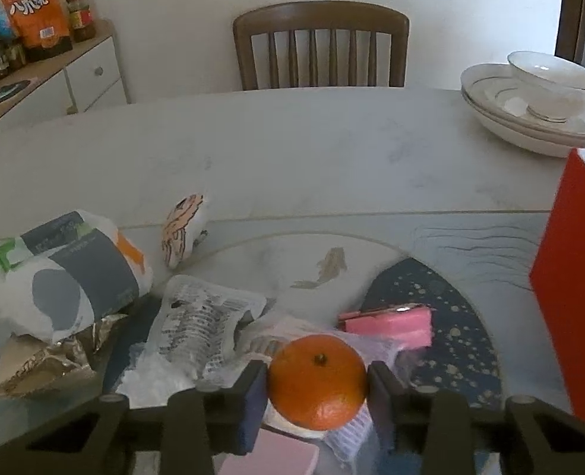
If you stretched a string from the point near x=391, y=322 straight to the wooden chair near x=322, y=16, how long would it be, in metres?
approximately 0.92 m
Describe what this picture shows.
A dark gripper holds a round orange object above a table scattered with wrappers and small items, with white dishes to the right and a wooden chair behind.
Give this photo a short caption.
Round orange object held over a cluttered table
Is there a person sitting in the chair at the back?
No, the chair is empty.
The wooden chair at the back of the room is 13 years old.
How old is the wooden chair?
13 years old
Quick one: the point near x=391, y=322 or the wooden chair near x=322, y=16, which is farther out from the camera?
the wooden chair
